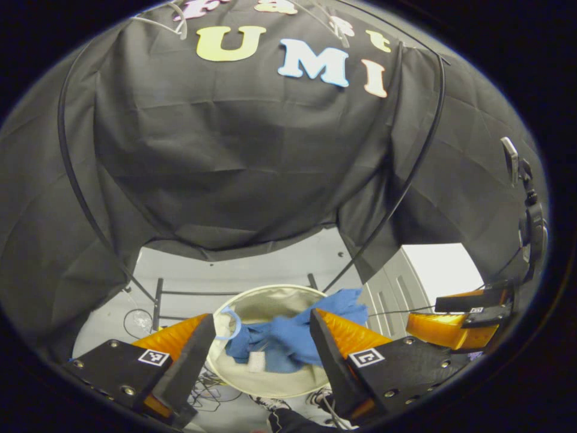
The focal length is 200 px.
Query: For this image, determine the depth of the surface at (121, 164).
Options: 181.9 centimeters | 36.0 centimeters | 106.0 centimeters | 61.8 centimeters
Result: 61.8 centimeters
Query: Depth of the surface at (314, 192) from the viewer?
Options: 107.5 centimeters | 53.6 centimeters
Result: 107.5 centimeters
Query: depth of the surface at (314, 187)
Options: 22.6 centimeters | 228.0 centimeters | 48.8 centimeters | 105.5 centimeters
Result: 105.5 centimeters
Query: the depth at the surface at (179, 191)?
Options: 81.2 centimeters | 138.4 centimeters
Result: 81.2 centimeters
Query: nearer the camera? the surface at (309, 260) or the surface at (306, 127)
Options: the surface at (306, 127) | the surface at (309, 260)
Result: the surface at (306, 127)
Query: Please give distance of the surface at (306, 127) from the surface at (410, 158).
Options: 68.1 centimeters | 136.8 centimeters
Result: 68.1 centimeters
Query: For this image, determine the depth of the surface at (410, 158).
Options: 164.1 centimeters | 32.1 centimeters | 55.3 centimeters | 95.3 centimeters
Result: 95.3 centimeters
